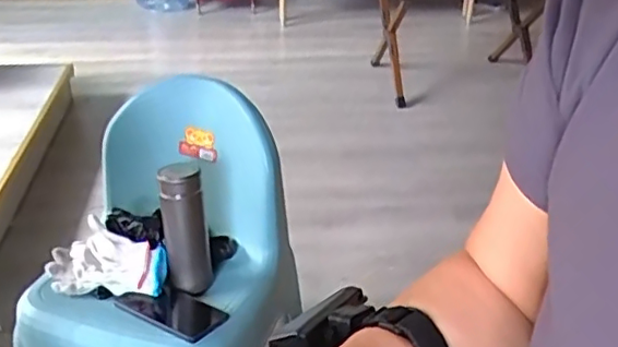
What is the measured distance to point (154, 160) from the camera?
3.850ft

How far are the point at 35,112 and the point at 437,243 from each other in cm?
120.2

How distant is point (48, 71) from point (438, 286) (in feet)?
6.192

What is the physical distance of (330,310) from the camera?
39.0 centimetres

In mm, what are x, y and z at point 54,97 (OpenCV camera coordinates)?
(-774, -230, 1977)

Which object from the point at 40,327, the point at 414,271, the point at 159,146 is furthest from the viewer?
the point at 414,271

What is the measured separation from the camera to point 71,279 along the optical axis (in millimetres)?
935

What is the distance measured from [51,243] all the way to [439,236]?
932 millimetres

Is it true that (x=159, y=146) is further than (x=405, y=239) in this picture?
No

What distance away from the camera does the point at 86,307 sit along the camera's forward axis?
35.71 inches

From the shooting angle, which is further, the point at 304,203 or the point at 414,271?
the point at 304,203

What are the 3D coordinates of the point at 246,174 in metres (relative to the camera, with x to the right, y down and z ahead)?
(-0.100, 0.001, 1.041)

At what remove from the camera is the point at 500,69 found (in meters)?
2.395

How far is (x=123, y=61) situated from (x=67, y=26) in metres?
0.326

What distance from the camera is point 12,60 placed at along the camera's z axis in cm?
218.9

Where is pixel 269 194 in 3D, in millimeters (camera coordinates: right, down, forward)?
(-64, 34, 1044)

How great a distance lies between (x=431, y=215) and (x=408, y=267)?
238 mm

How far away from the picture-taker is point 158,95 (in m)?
1.054

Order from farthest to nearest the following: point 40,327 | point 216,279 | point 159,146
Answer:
1. point 159,146
2. point 216,279
3. point 40,327

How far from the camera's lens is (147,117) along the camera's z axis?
1.075m

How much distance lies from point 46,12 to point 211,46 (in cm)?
66.9

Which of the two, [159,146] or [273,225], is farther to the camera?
[159,146]

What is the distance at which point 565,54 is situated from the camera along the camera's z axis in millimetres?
283
